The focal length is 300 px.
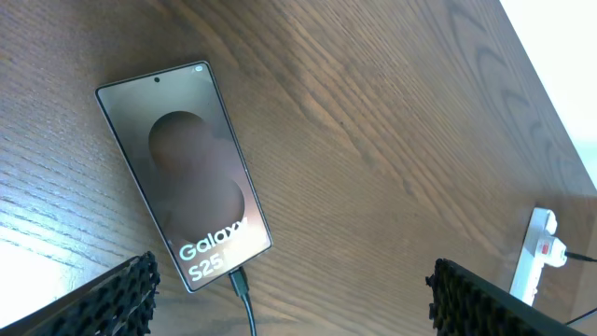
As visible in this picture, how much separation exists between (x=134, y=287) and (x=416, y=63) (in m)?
0.385

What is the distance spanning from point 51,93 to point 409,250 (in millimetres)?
395

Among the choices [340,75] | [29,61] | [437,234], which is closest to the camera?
[29,61]

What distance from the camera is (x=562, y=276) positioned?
776 mm

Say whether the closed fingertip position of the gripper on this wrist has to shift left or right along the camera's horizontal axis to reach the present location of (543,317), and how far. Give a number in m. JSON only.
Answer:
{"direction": "right", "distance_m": 0.050}

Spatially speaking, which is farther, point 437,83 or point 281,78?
point 437,83

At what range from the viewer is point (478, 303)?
0.232ft

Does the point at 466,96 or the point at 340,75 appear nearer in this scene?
the point at 340,75

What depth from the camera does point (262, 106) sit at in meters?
0.265

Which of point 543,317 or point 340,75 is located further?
point 340,75

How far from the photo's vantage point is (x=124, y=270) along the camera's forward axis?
0.082m

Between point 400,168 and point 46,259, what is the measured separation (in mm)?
344

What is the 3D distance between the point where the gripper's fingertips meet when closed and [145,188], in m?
0.158

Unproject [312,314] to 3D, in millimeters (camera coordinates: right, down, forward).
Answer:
(12, 151, 315)

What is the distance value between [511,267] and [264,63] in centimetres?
62.0

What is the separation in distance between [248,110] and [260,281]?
15.4cm

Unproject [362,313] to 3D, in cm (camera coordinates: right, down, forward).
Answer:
(7.2, 17.1, 35.8)

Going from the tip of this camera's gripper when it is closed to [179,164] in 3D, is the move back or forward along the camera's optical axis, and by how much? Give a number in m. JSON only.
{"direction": "forward", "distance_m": 0.125}

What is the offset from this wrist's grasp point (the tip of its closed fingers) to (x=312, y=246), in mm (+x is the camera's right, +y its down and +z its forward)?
(12, 45, 212)

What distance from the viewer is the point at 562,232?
2.437 feet

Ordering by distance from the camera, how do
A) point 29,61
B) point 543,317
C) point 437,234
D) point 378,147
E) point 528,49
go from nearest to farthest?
point 543,317 → point 29,61 → point 378,147 → point 437,234 → point 528,49

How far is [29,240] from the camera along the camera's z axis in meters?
0.185

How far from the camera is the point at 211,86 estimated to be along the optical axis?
22.7 cm

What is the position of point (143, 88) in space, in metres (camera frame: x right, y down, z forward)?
(-0.106, -0.054, 0.203)

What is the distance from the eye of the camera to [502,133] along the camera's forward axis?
521 millimetres

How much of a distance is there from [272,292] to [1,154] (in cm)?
22.3

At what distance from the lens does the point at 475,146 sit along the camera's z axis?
1.546 ft
